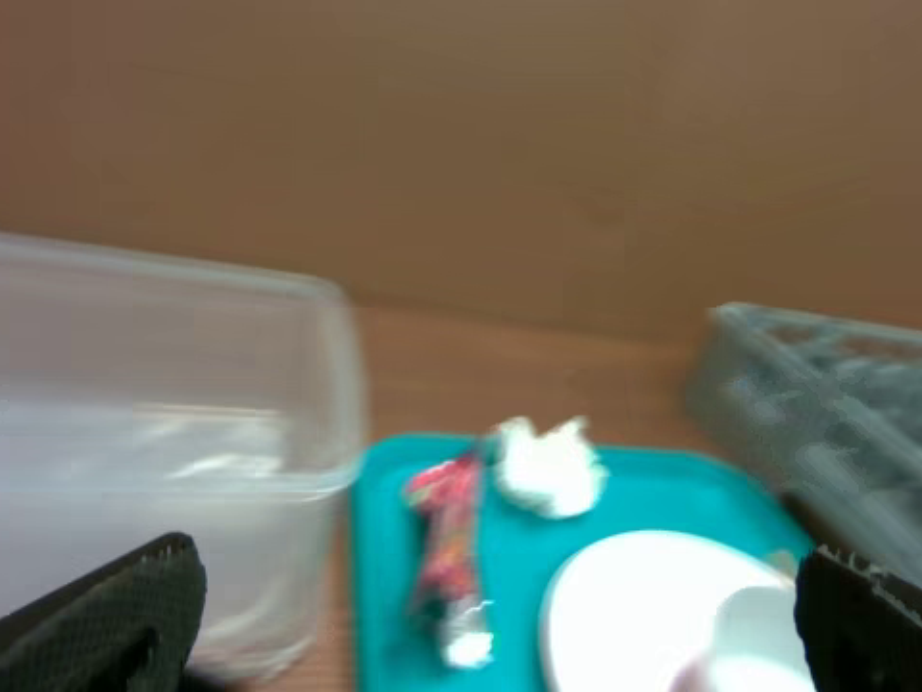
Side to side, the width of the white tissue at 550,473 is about 7 cm.
